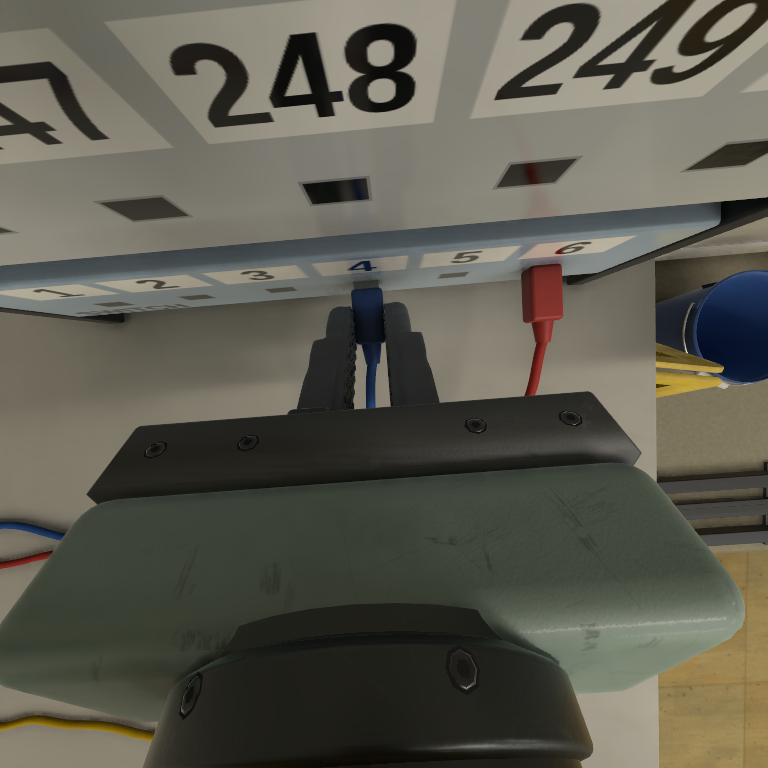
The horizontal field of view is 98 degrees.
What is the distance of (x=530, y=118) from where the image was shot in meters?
0.053

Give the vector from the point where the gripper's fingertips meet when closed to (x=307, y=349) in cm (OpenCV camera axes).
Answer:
(-4.6, 0.6, 6.6)

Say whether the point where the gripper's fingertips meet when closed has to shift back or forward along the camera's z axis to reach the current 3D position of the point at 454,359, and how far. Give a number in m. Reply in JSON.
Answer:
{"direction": "forward", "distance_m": 0.065}

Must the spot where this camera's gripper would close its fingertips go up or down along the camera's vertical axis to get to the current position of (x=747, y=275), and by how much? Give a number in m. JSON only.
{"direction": "up", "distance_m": 0.242}

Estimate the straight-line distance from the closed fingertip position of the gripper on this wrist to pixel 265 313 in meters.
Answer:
0.100

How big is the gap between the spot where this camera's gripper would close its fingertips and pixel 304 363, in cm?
8.4

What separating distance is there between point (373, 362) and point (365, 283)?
0.123ft

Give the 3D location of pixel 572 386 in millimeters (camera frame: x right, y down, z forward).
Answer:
(129, 2, 226)

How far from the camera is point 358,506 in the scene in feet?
0.191

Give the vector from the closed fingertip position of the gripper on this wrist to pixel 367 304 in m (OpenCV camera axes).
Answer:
(-0.001, -0.008, -0.006)

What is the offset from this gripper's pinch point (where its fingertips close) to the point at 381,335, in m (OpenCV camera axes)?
(0.006, 0.007, -0.005)

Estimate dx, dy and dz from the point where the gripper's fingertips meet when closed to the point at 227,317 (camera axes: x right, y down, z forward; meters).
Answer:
(-0.100, -0.016, 0.065)

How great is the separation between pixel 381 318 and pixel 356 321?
0.012 metres

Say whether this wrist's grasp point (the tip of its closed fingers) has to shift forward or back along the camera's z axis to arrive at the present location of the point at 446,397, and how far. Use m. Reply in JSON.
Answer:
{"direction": "forward", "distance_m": 0.067}

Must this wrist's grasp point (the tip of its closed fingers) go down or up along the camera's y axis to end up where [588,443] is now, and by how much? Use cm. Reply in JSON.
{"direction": "down", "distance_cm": 4.2}

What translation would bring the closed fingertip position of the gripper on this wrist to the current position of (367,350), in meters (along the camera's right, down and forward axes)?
(-0.001, 0.014, -0.002)

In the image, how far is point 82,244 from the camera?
8.9 centimetres

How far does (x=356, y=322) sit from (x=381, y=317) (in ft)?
0.039

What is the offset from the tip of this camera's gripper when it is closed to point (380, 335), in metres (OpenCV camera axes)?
(0.005, 0.007, -0.005)

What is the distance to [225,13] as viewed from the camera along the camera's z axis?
34 millimetres
